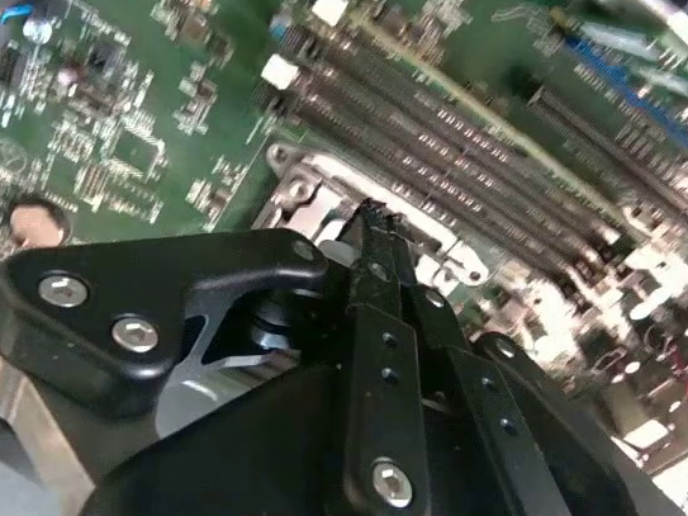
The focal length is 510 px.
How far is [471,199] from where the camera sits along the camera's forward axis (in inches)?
7.51

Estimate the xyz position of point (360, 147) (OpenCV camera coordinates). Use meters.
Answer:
(0.006, -0.039, 0.181)

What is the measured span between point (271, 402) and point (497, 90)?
139mm

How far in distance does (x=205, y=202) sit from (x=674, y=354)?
211 mm

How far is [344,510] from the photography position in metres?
0.059

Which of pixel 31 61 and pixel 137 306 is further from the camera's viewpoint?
pixel 31 61

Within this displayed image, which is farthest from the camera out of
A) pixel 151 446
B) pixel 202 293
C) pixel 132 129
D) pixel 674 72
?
pixel 132 129

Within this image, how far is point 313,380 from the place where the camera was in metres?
0.082

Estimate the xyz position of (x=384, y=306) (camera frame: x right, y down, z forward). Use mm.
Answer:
(9, 10, 109)

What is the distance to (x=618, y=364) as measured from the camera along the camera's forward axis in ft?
0.734

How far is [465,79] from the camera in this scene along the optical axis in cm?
16.9

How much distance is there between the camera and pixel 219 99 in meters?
0.175

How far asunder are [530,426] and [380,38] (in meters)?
0.105

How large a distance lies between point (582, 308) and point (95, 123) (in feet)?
0.643

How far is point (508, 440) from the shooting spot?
0.079 meters

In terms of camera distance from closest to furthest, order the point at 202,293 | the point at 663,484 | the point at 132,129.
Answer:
1. the point at 202,293
2. the point at 132,129
3. the point at 663,484

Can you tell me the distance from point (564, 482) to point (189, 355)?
74 millimetres

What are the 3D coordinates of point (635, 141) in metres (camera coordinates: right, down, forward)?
(0.104, -0.042, 0.179)

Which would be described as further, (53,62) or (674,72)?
(53,62)

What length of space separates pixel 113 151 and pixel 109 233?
3.6cm

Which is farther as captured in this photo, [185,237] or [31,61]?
[31,61]

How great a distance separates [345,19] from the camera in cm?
14.5

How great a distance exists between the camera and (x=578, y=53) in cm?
16.4
